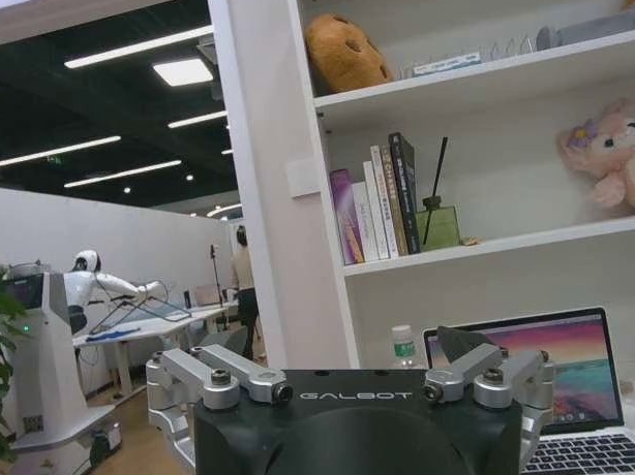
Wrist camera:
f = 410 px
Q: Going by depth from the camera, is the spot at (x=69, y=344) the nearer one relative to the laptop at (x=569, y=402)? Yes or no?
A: no
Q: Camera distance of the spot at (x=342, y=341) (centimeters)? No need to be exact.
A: 105 centimeters
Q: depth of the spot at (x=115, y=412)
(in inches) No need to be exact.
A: 136 inches
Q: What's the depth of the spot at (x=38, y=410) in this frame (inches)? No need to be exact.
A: 94 inches
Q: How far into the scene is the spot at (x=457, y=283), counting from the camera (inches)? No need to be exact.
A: 40 inches
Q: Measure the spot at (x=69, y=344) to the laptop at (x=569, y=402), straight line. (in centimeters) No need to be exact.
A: 272 centimeters
